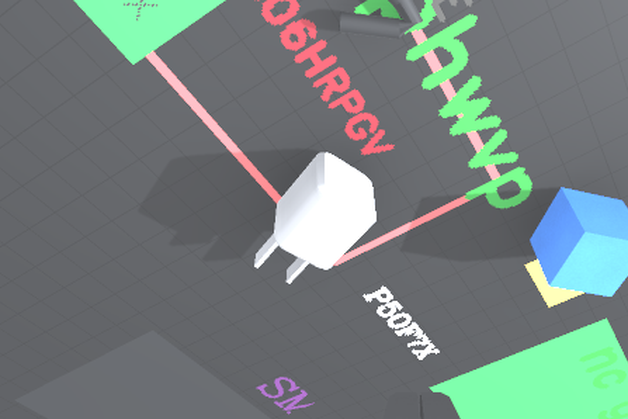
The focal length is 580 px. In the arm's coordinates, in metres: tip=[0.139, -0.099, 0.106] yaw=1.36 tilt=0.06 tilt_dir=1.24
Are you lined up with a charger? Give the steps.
Charger: at (321, 215)
Spot straight below the gripper: (382, 153)
Error right in the image ≈ -0.020 m
Error up in the image ≈ -0.005 m
Image right, in the arm's axes = (cos(yaw), sin(yaw)) = (cos(1.36), sin(1.36)) = (0.209, 0.978)
Image up, in the arm's axes = (-sin(yaw), cos(yaw)) = (-0.978, 0.209)
Move = error right × image right + error up × image up = -0.020 × (0.209, 0.978) + (-0.005) × (-0.978, 0.209) = (0.001, -0.021) m
New position = tip + move = (0.139, -0.099) + (0.001, -0.021) = (0.140, -0.120) m
Distance to move = √(0.001² + (-0.021)²) = 0.021 m
Lined up (within 0.02 m)? 0.021 ≥ 0.02, so no
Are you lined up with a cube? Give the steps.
Cube: at (587, 242)
Spot straight below the gripper: (382, 153)
Error right in the image ≈ 0.064 m
Error up in the image ≈ -0.019 m
Image right, in the arm's axes = (cos(yaw), sin(yaw)) = (cos(1.36), sin(1.36)) = (0.209, 0.978)
Image up, in the arm's axes = (-sin(yaw), cos(yaw)) = (-0.978, 0.209)
Move = error right × image right + error up × image up = 0.064 × (0.209, 0.978) + (-0.019) × (-0.978, 0.209) = (0.032, 0.059) m
New position = tip + move = (0.139, -0.099) + (0.032, 0.059) = (0.171, -0.040) m
Distance to move = √(0.032² + 0.059²) = 0.067 m
Lined up (within 0.02 m)? 0.067 ≥ 0.02, so no
